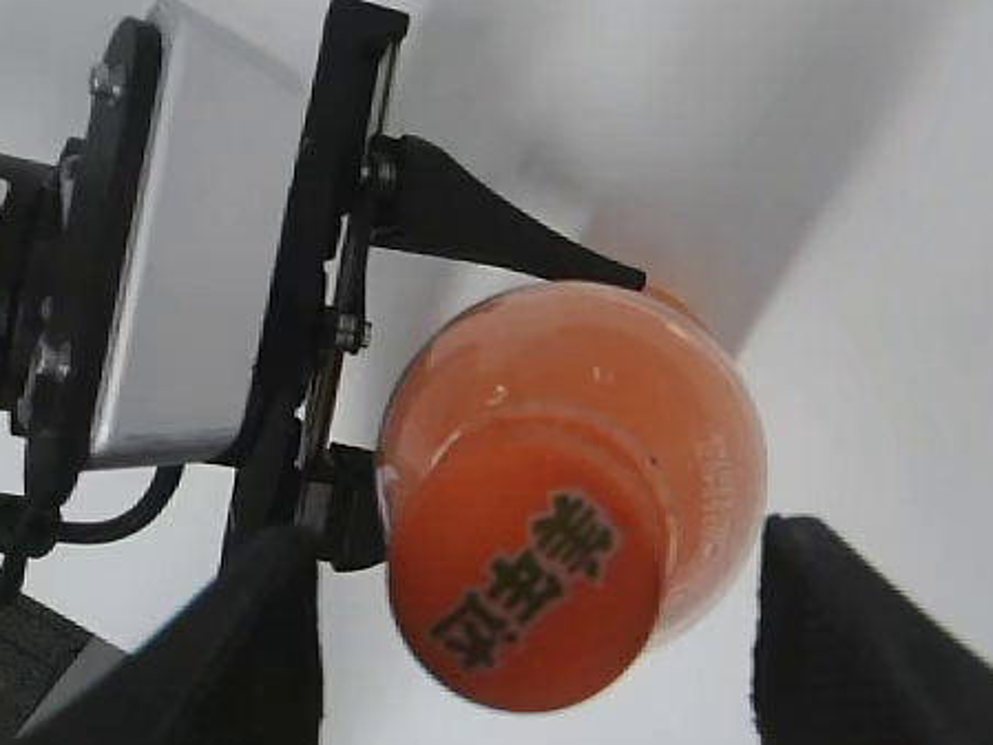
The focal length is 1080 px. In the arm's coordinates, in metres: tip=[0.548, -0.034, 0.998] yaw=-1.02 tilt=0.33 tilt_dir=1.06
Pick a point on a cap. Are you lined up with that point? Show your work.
Cap: at (542, 573)
Spot straight below the gripper: (541, 607)
Offset right in the image ≈ 0.001 m
Offset up in the image ≈ 0.008 m
Image right, in the arm's axes = (cos(yaw), sin(yaw)) = (cos(-1.02), sin(-1.02)) = (0.523, -0.852)
Image up, in the arm's axes = (-sin(yaw), cos(yaw)) = (0.852, 0.523)
Move = offset right * image right + offset up * image up = 0.001 * (0.523, -0.852) + 0.008 * (0.852, 0.523) = (0.007, 0.003) m
Target = tip + move = (0.548, -0.034) + (0.007, 0.003) = (0.555, -0.031) m
Length of the move = sqrt(0.007^2 + 0.003^2) = 0.008 m
Lined up (within 0.02 m)? 0.008 < 0.02, so yes
